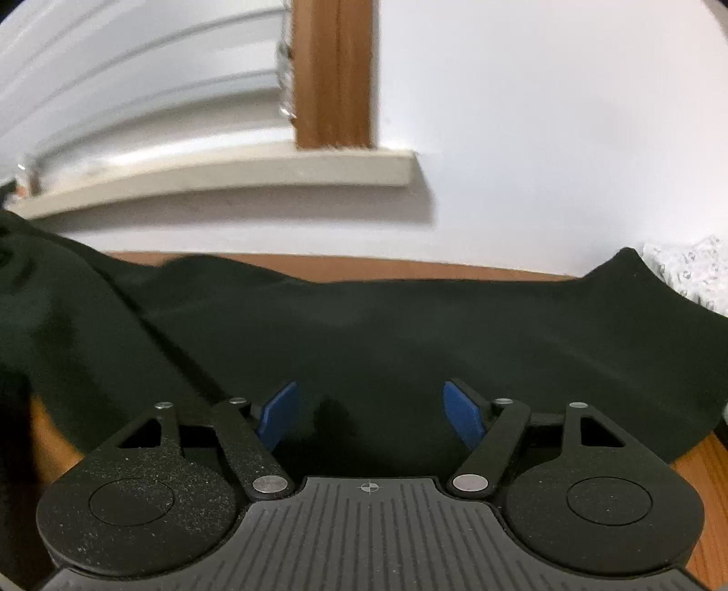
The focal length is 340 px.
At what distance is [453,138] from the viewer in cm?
23.6

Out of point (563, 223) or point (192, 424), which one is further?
point (563, 223)

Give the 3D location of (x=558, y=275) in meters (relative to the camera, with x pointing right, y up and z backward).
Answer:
(0.172, 0.033, -0.279)

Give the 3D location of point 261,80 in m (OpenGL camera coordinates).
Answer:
(-0.116, 0.241, -0.280)

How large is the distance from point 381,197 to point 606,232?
0.209 metres

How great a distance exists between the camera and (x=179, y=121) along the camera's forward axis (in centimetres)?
30.7

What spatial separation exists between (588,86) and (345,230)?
0.252 metres

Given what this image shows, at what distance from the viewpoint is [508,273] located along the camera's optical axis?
11.32 inches

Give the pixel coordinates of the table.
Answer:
(701,459)

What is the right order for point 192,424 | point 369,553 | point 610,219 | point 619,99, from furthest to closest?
1. point 610,219
2. point 619,99
3. point 192,424
4. point 369,553

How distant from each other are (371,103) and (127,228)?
32.2 centimetres

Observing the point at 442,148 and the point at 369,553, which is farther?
the point at 442,148

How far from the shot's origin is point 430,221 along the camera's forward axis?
0.275 m

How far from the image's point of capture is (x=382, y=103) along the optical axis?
22.9 cm

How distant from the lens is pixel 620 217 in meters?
0.240

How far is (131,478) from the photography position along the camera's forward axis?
0.050 metres

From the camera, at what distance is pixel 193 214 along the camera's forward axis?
1.002 ft

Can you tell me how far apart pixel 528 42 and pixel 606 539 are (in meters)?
0.298
